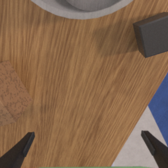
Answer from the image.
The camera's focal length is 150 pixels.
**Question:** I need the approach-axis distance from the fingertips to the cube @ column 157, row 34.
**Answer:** 2.9 centimetres.

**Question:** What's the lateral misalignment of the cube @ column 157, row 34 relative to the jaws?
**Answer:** Something like 6.1 centimetres to the right.

